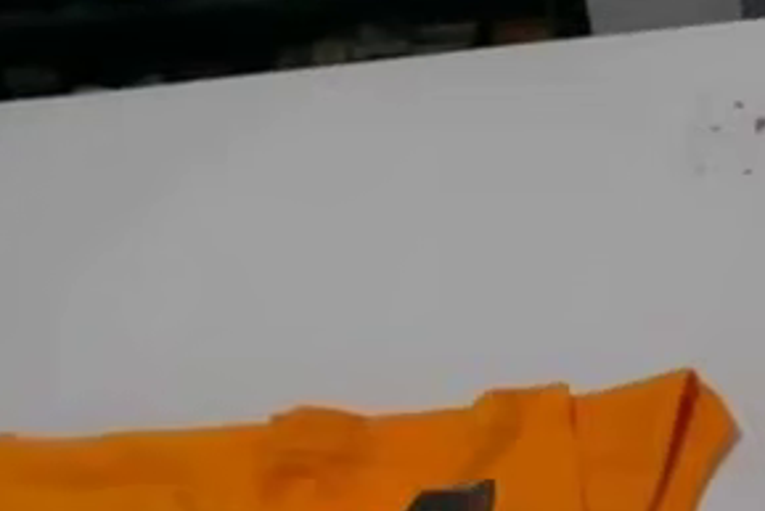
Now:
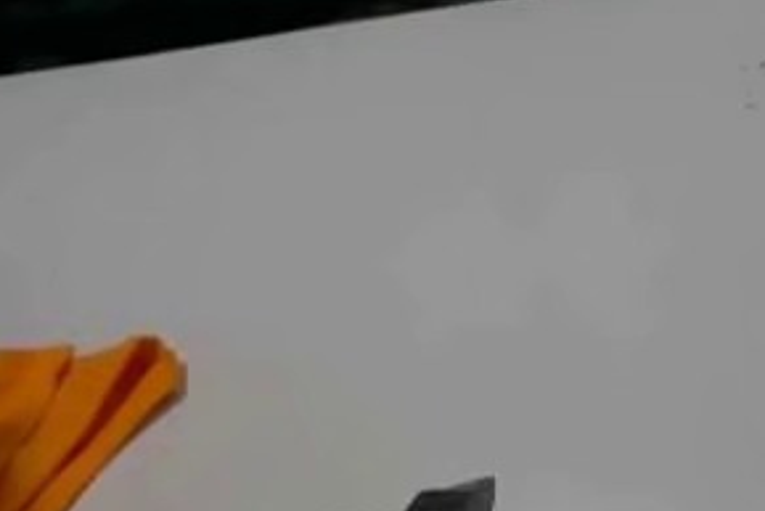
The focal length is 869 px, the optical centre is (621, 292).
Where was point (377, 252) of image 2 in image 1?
[347, 297]
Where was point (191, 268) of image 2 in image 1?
[172, 305]
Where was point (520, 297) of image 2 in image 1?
[477, 347]
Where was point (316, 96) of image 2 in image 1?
[298, 139]
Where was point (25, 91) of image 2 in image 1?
[18, 119]
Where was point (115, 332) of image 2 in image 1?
[97, 365]
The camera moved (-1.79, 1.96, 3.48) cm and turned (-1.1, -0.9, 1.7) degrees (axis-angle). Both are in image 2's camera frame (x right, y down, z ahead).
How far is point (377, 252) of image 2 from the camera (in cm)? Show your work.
Match in image 1: (347, 297)
Lens distortion: small
With the camera's turn undone = (347, 297) rotated by (1.1, 0.9, -1.7) degrees = (362, 288)
Disparity in y = 288 - 252 = 36 px
Pixels from centre = 288 - 292 = -4 px
Depth = (focal length × move down - pixels from centre × move ahead) / disparity = (869 × 1.96 - (-4) × 3.48) / 36 = (1703.24 - (-13.92)) / 36 = 1717.16 / 36 = 47.7 cm
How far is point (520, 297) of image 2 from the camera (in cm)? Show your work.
Match in image 1: (477, 347)
Lens distortion: small
With the camera's turn undone = (477, 347) rotated by (1.1, 0.9, -1.7) degrees = (493, 334)
Disparity in y = 334 - 297 = 37 px
Pixels from centre = 334 - 292 = 42 px
Depth = (focal length × move down - pixels from centre × move ahead) / disparity = (869 × 1.96 - 42 × 3.48) / 37 = (1703.24 - 146.16) / 37 = 1557.08 / 37 = 42.1 cm
